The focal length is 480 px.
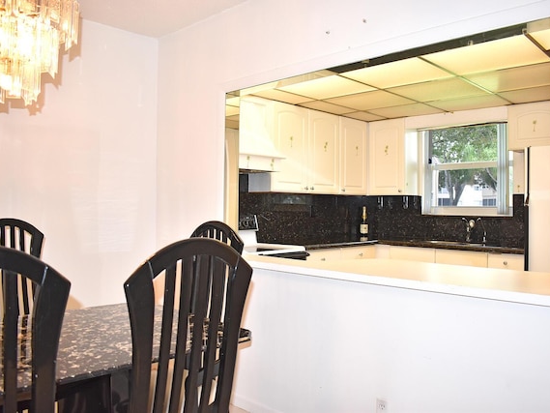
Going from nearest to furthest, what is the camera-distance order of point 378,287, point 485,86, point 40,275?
1. point 40,275
2. point 378,287
3. point 485,86

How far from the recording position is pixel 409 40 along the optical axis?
2.24 metres

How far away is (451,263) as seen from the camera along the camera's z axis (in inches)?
177

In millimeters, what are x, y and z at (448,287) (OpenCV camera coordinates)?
(725, 340, 2002)

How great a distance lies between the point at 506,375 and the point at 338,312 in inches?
33.2

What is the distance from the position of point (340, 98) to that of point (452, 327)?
8.58 feet

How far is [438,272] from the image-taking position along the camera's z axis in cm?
242

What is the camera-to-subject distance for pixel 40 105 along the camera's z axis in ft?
10.6

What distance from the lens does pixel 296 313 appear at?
2.69 meters

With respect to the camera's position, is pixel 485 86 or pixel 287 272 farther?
pixel 485 86

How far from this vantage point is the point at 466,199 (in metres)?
5.11

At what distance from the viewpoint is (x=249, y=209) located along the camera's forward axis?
183 inches

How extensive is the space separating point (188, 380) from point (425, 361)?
1.22 meters

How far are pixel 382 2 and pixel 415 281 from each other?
1362 millimetres

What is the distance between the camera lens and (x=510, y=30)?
6.50 ft

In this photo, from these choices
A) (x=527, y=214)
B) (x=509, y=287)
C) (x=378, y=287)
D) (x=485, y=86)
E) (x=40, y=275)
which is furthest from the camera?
(x=485, y=86)

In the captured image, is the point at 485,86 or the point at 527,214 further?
the point at 485,86

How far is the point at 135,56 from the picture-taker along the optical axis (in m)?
3.71

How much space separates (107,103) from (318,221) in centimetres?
265

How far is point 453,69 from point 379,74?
19.7 inches

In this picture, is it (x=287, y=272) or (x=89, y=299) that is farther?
(x=89, y=299)

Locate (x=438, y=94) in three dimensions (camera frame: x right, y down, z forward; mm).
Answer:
(1383, -949, 4044)

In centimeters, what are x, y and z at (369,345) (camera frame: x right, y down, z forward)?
(47, 68, 235)
